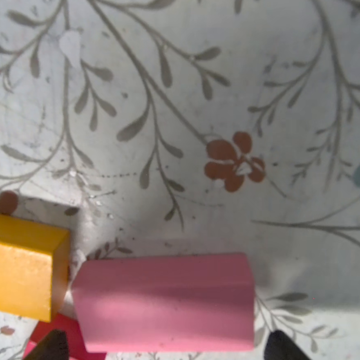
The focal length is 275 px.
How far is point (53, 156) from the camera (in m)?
0.091
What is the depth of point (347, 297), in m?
0.102
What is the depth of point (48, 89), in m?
0.083
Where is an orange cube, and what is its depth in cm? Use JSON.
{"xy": [11, 265], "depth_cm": 9.0}
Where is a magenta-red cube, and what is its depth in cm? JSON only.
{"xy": [78, 356], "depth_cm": 10.5}
